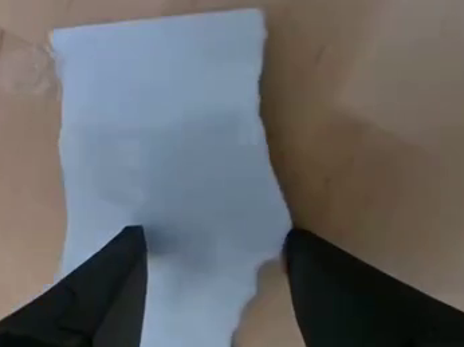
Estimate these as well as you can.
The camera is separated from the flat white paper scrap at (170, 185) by 4in.
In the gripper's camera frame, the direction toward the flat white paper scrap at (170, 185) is up.
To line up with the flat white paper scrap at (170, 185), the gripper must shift left.
